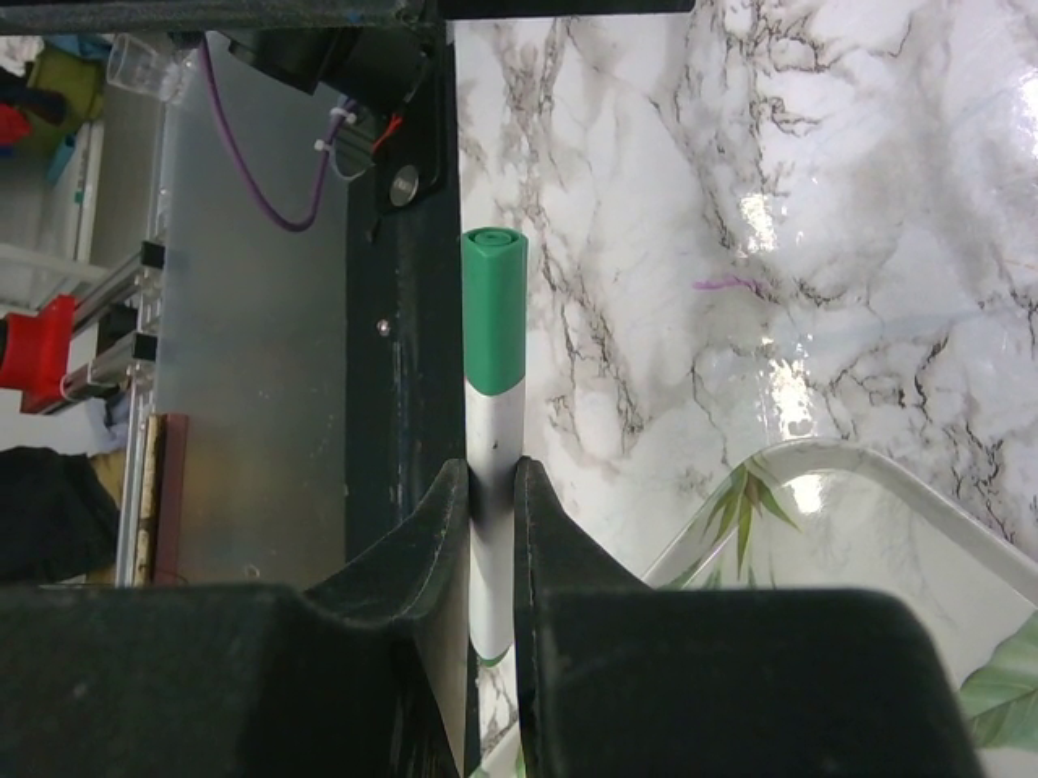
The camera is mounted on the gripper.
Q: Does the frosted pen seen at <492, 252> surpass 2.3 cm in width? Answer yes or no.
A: no
